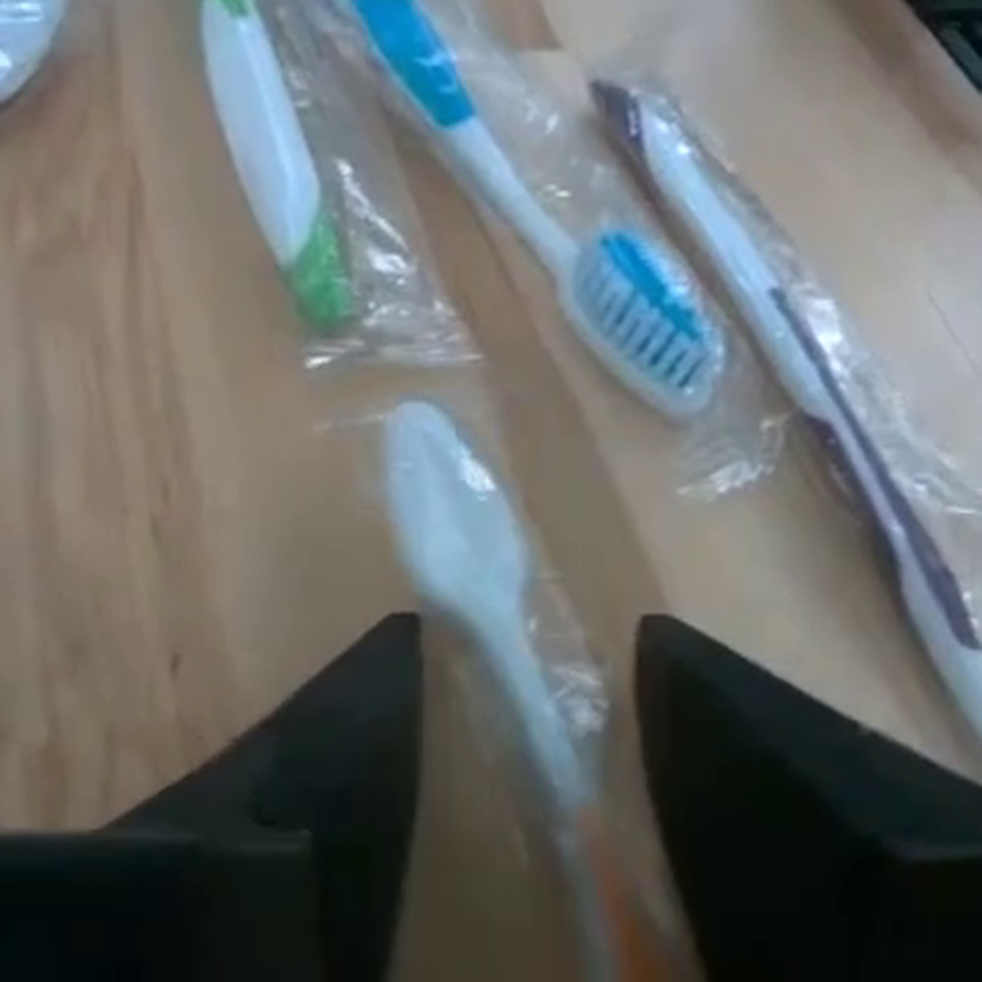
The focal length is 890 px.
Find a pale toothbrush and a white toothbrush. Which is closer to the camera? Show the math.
Pale toothbrush: pixel (252, 99), depth ≈ 14.4 cm
White toothbrush: pixel (931, 590), depth ≈ 12.3 cm
Compare the depths: 12.3 < 14.4
Closer: white toothbrush
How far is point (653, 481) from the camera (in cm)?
12.9
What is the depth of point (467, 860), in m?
0.099
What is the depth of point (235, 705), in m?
0.104
